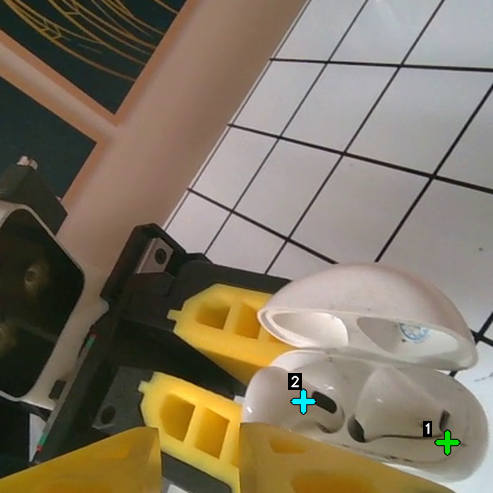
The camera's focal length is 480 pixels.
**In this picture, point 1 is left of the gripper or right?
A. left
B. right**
B

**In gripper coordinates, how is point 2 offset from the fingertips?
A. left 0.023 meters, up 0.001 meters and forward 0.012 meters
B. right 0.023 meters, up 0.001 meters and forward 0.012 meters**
B

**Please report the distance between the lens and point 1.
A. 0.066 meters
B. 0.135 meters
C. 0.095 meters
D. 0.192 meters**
C

